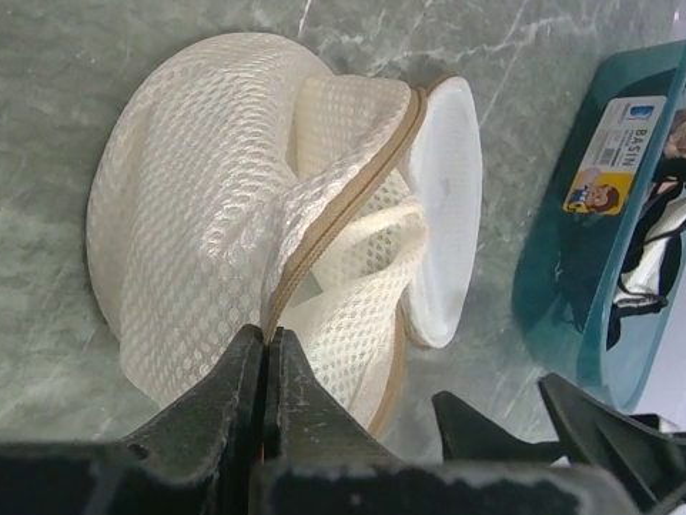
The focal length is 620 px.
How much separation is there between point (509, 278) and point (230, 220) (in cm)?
39.6

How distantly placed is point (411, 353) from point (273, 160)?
0.827ft

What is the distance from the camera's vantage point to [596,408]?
0.335 metres

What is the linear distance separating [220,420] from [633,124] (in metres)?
0.548

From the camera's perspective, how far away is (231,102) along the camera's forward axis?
0.216m

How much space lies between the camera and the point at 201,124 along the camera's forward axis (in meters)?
0.211

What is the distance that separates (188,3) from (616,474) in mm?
305

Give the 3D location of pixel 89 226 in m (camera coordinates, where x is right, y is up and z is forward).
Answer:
(-0.092, 0.011, 0.216)

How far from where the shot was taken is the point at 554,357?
1.853ft

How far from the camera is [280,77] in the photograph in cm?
23.6

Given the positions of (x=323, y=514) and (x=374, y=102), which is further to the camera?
(x=374, y=102)

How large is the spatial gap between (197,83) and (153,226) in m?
0.057

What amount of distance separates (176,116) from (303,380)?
0.461 ft

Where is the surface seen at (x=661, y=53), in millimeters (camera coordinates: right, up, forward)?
(289, 186, 584)

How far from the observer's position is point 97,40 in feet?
0.687

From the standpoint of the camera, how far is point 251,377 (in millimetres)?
106

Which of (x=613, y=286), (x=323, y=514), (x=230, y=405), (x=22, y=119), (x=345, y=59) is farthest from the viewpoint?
(x=613, y=286)

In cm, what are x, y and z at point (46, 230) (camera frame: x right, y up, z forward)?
(-10.3, 0.9, 20.7)

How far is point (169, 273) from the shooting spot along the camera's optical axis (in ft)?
0.632

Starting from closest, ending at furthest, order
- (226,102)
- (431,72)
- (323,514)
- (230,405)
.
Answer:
(323,514)
(230,405)
(226,102)
(431,72)

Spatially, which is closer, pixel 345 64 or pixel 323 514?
pixel 323 514

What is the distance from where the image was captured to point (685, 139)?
23.40 inches

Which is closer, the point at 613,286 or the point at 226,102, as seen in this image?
the point at 226,102
